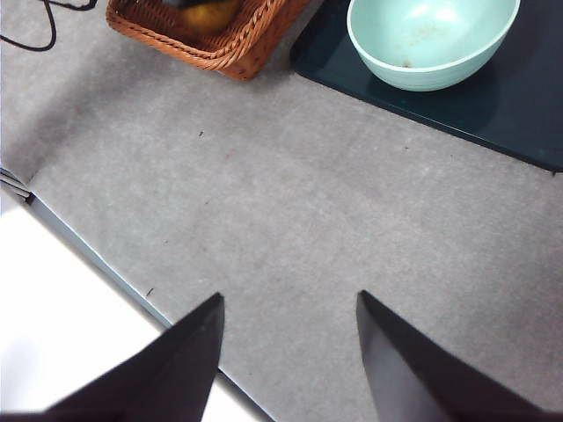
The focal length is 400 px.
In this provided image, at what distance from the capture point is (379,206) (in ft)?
1.022

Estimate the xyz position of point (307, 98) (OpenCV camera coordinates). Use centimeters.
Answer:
(1.8, -10.3, 36.9)

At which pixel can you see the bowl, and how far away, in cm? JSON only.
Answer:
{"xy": [430, 39], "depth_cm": 34.5}

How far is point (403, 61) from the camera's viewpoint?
0.343 metres

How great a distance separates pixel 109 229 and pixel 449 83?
326 mm

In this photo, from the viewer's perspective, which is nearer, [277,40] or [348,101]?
[348,101]

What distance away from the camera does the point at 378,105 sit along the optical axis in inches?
13.49

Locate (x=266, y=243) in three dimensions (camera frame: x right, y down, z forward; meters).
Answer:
(-0.019, 0.028, 0.330)

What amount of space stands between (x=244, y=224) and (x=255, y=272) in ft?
0.147

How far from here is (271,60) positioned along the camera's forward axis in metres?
0.399

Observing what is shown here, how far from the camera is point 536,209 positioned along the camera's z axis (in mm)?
277

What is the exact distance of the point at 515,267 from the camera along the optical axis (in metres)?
0.268

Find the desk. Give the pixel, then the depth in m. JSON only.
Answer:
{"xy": [290, 193], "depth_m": 0.339}

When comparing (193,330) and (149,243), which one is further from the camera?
(149,243)

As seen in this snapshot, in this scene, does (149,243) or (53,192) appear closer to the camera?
(149,243)

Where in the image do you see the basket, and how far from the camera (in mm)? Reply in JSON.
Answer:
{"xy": [237, 47], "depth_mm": 334}

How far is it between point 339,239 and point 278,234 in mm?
52

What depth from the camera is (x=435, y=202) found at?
0.299m

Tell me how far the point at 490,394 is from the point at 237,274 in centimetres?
27.0

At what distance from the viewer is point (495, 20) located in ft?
0.983
